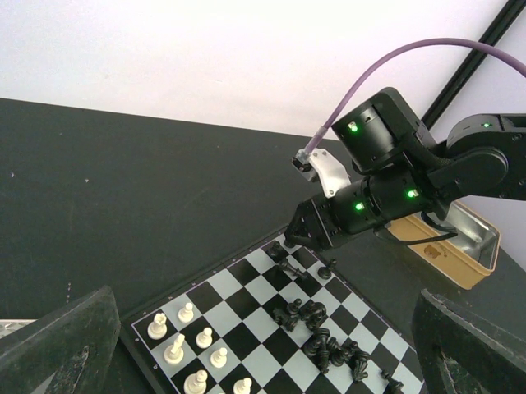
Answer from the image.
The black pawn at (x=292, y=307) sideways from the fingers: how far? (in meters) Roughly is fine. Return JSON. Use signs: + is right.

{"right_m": 0.03}

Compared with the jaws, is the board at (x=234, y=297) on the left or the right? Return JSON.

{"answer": "left"}

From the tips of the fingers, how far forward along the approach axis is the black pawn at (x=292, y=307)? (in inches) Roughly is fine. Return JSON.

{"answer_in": 9}

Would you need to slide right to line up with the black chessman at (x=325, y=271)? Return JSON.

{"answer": true}

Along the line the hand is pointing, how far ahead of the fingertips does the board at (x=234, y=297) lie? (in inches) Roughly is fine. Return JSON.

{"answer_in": 9}

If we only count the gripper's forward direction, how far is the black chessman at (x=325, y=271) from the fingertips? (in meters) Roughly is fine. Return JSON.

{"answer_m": 0.29}

